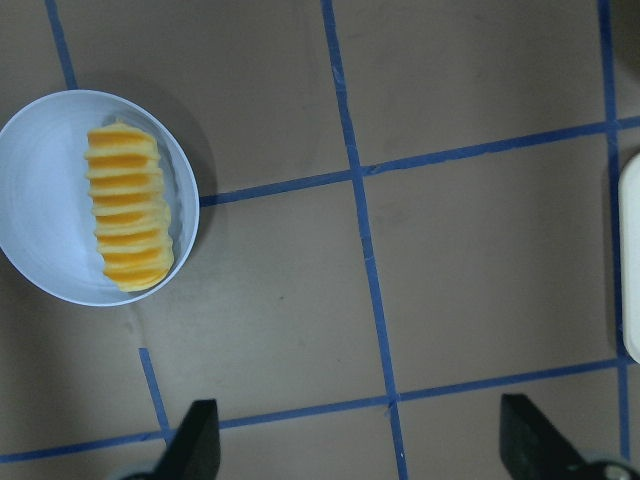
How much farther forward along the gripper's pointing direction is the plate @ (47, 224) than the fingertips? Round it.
About 30 cm
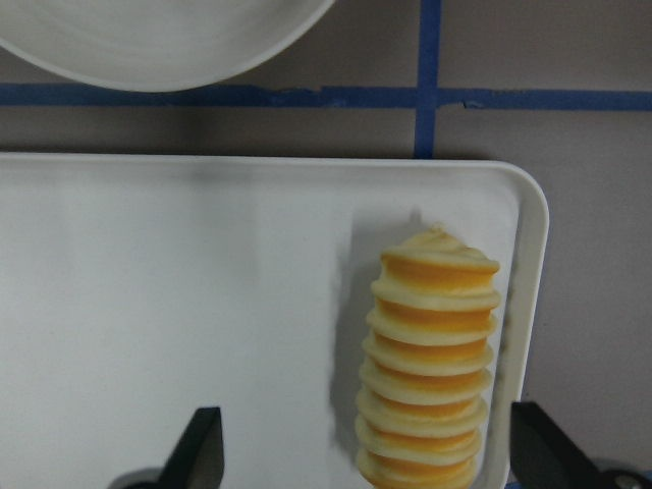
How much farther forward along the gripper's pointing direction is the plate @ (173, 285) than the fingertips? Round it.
About 9 cm
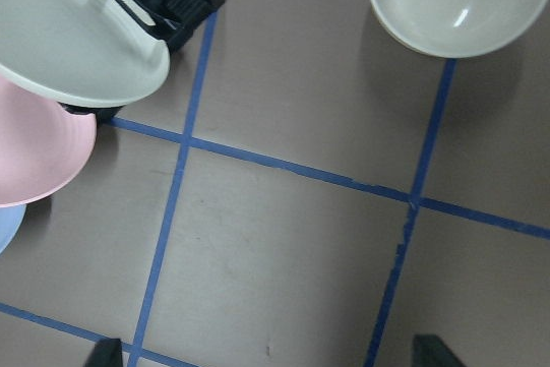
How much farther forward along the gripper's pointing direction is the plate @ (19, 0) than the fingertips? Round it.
About 27 cm
